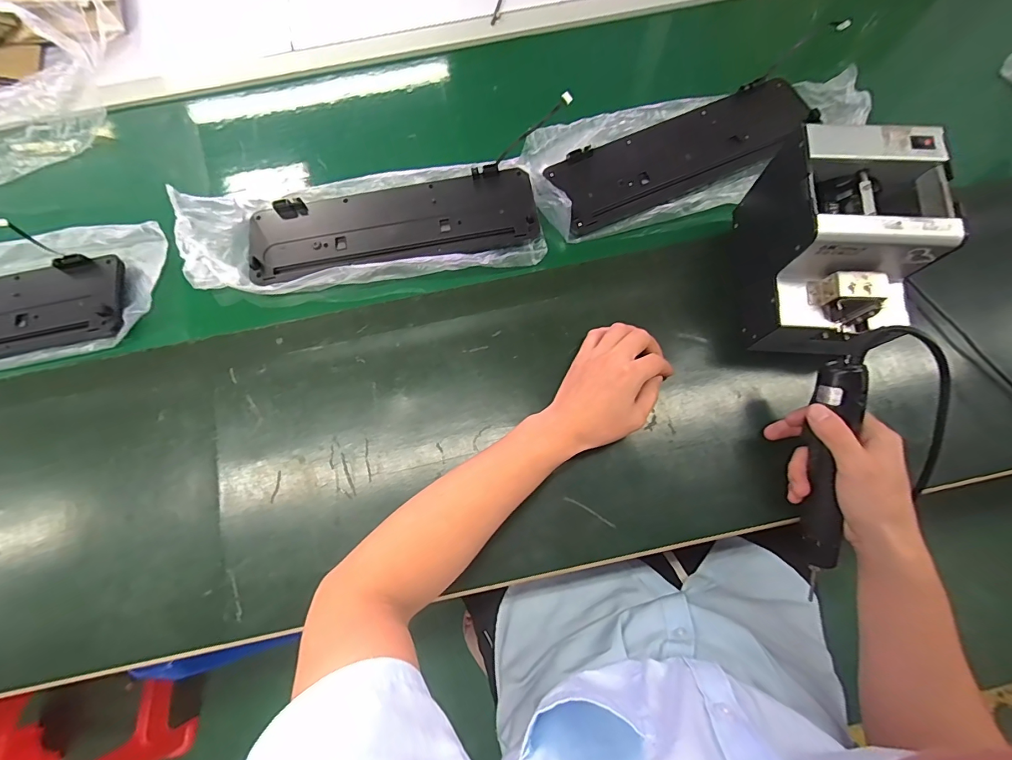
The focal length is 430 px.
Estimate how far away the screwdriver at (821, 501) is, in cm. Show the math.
Edges: (851, 360), (810, 596)
True size across the line of sight: about 23.2 cm
Size in the image = sqrt((851 - 810)^2 + (596 - 360)^2) = 240 px
Depth = focal length * true size / size in the image = 430 * 23.2 / 240 = 41.6 cm
